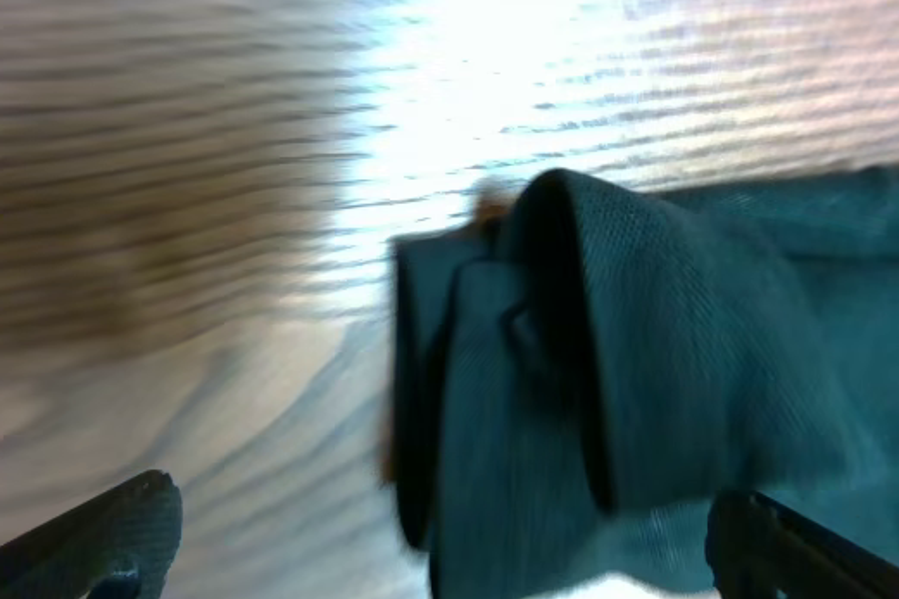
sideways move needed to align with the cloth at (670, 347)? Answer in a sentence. The off-center distance of the cloth at (670, 347) from the gripper centerline is 51 millimeters to the right.
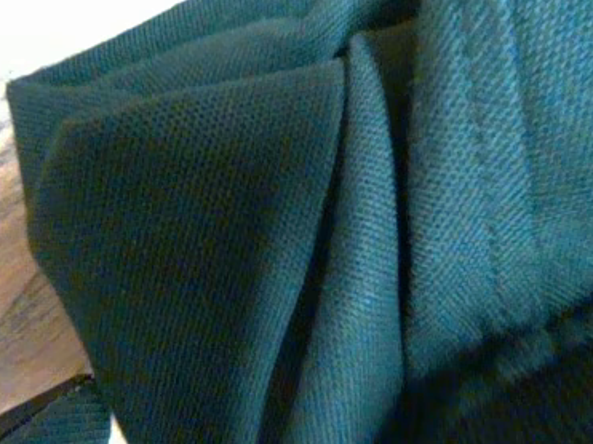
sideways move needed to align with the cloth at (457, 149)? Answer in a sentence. The off-center distance of the cloth at (457, 149) from the gripper centerline is 14 millimeters to the right.
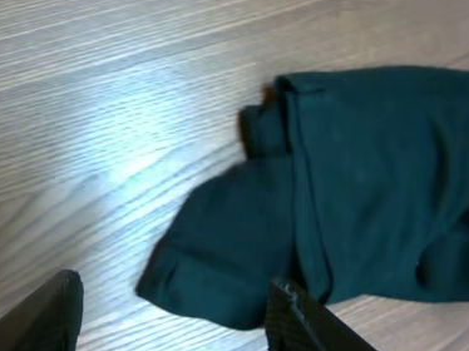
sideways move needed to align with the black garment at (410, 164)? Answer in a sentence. The off-center distance of the black garment at (410, 164) from the gripper centerline is 228 millimeters to the right.
